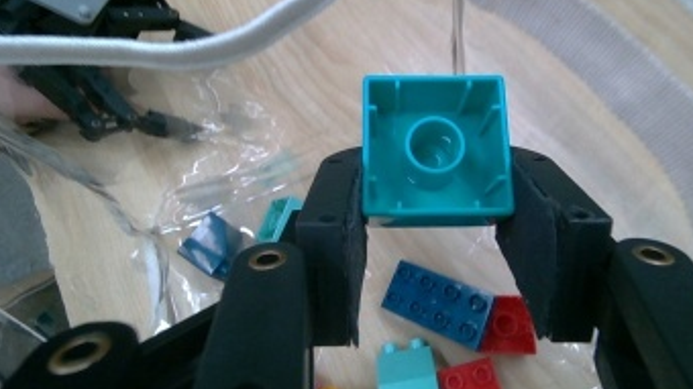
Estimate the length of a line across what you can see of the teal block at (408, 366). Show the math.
Physical span ≈ 3.1 cm
Endpoints: (378, 366), (435, 366)
Span in pixels = 435 - 378 = 57 px
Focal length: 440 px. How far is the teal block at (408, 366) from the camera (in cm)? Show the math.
Depth = focal length * physical span / span in pixels = 440 * 3.1 / 57 = 23.9 cm
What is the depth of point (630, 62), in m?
0.162
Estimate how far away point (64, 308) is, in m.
0.290
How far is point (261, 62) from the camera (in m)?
0.374
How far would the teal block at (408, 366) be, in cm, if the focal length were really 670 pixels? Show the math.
Depth = focal length * physical span / span in pixels = 670 * 3.1 / 57 = 36.4 cm
